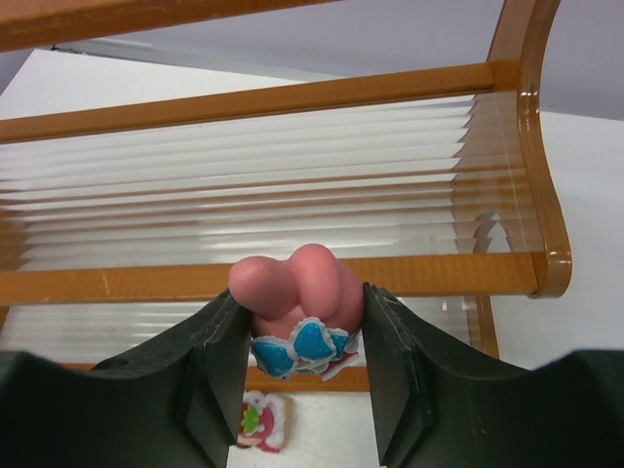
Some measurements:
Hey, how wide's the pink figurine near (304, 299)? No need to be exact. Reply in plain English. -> The true width of the pink figurine near (304, 299) is 4 centimeters.
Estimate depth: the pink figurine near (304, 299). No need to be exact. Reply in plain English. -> The pink figurine near (304, 299) sits 12 centimeters from the camera.
